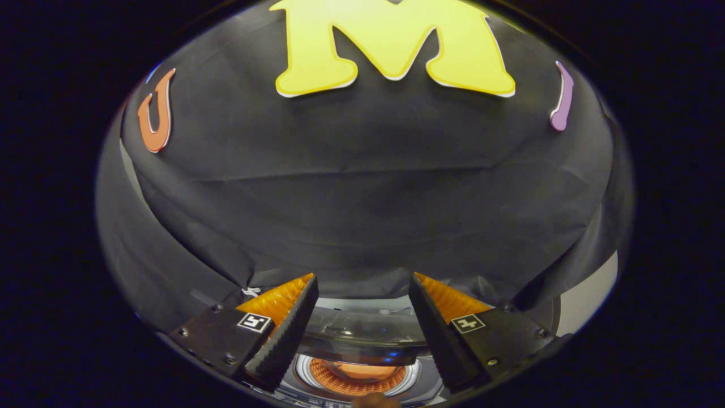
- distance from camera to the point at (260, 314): 0.074 m
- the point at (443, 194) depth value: 0.352 m
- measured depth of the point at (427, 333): 0.082 m
